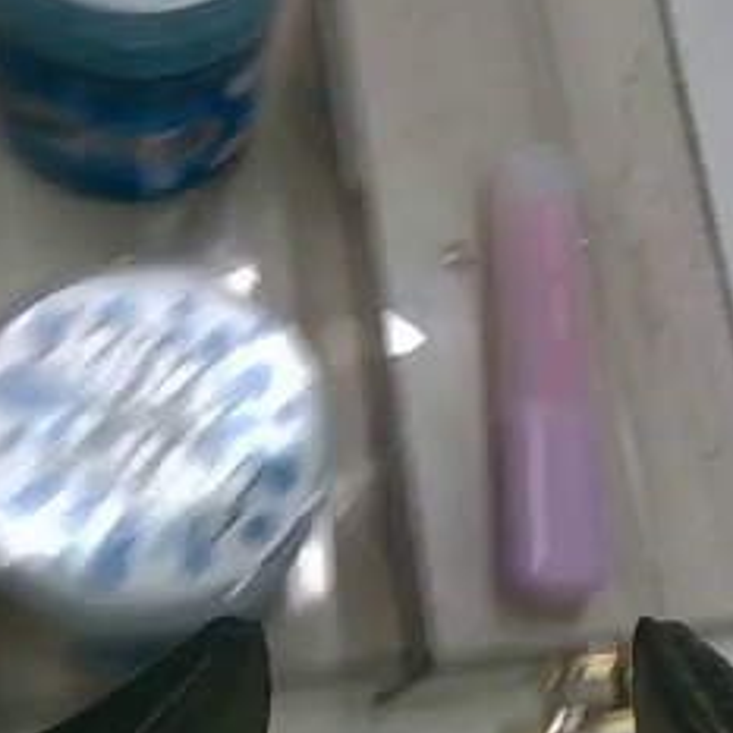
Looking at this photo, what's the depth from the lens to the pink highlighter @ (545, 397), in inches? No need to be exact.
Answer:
12in.
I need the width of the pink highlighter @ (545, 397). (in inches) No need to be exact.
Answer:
1in.
